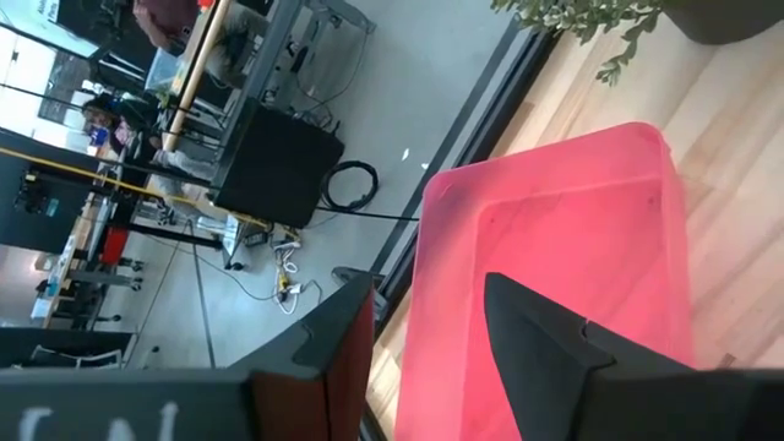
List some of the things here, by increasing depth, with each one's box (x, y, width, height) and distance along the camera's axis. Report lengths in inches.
wooden desk: [368, 16, 416, 420], 10.2 in
red bin: [396, 124, 297, 317], 12.0 in
coiled black cable: [316, 160, 103, 62], 78.0 in
black box: [212, 99, 132, 129], 85.7 in
wooden desk: [163, 0, 69, 151], 85.8 in
wooden desk: [164, 0, 212, 151], 91.1 in
wooden desk: [37, 194, 61, 134], 147.2 in

